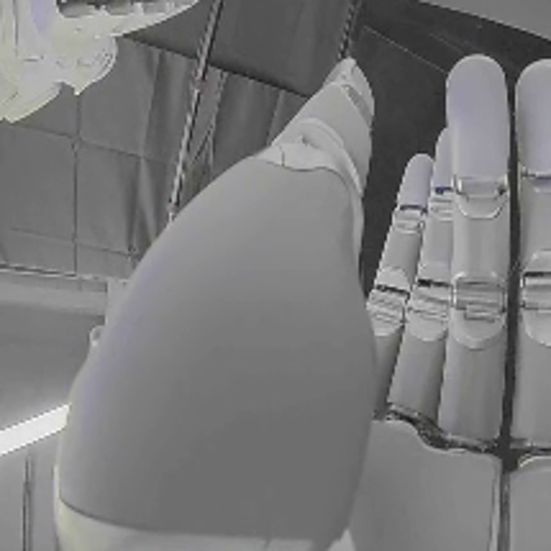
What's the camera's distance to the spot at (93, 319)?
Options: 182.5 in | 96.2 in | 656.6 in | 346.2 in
96.2 in
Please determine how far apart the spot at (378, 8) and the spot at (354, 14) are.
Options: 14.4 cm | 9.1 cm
9.1 cm
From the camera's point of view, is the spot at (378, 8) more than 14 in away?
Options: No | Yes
Yes
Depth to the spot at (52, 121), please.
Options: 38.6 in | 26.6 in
38.6 in
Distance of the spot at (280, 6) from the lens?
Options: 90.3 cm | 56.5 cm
90.3 cm
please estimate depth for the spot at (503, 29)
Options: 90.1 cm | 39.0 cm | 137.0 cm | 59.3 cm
59.3 cm
